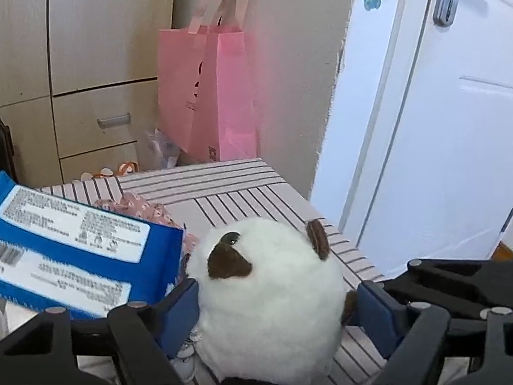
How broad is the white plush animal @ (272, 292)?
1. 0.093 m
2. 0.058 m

2

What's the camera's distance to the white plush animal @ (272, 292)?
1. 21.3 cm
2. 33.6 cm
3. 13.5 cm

3

